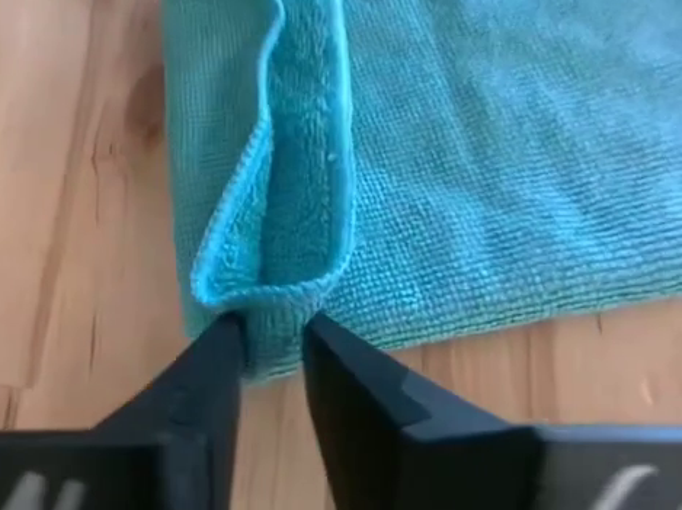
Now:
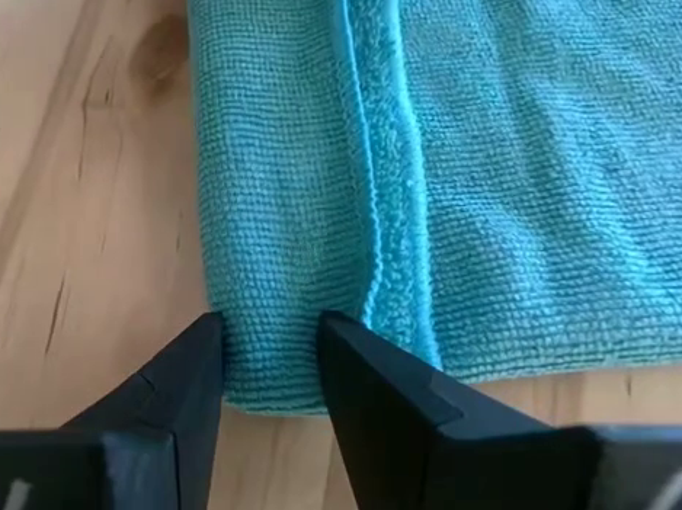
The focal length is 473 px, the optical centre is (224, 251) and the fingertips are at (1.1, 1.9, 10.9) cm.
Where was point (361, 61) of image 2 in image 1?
[307, 71]
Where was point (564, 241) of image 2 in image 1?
[501, 210]
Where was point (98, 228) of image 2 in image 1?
[116, 261]
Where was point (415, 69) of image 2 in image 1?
[360, 71]
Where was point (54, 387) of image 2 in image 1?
[99, 393]
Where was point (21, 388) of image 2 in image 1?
[74, 398]
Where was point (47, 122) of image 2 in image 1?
[68, 179]
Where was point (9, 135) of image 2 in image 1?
[41, 196]
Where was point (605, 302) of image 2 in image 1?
[538, 258]
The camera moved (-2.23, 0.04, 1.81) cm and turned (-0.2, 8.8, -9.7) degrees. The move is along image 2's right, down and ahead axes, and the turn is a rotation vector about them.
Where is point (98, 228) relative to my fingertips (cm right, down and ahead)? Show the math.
Match in image 1: (116, 261)
Lens distortion: small
With the camera's turn undone = (116, 261) rotated by (0.2, -8.8, 9.7) degrees = (36, 234)
Disparity in x = 36 - 98 = -62 px
Pixels from centre = 36 - 224 = -188 px
Depth = (focal length × move right - pixels from centre × move ahead) / disparity = (473 × (-2.23) - (-188) × 1.81) / (-62) = (-1054.79 - (-340.28)) / (-62) = -714.51 / (-62) = 11.5 cm
Right of the camera = (x - centre x) × depth / focal length = (98 - 224) × 11.5 / 473 = -3.1 cm
Down from the camera = (y - centre y) × depth / focal length = (228 - 251) × 11.5 / 473 = -0.6 cm
Offset = (right, down, depth) - fingertips = (-3.1, -0.6, 11.5) - (1.1, 1.9, 10.9) = (-4.2, -2.5, 0.6) cm
If I closed now, would that point be between the fingertips? no
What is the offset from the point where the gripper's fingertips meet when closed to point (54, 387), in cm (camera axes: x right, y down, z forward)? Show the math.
Match in image 1: (99, 393)
Lens distortion: small
With the camera's turn undone = (99, 393) rotated by (0.2, -8.8, 9.7) degrees = (-6, 369)
Disparity in x = -6 - 54 = -60 px
Pixels from centre = -6 - 224 = -230 px
Depth = (focal length × move right - pixels from centre × move ahead) / disparity = (473 × (-2.23) - (-230) × 1.81) / (-60) = (-1054.79 - (-416.3)) / (-60) = -638.49 / (-60) = 10.6 cm
Right of the camera = (x - centre x) × depth / focal length = (54 - 224) × 10.6 / 473 = -3.8 cm
Down from the camera = (y - centre y) × depth / focal length = (387 - 251) × 10.6 / 473 = 3.0 cm
Offset = (right, down, depth) - fingertips = (-3.8, 3.0, 10.6) - (1.1, 1.9, 10.9) = (-4.9, 1.1, -0.3) cm
If I closed now, would that point be between the fingertips? maybe
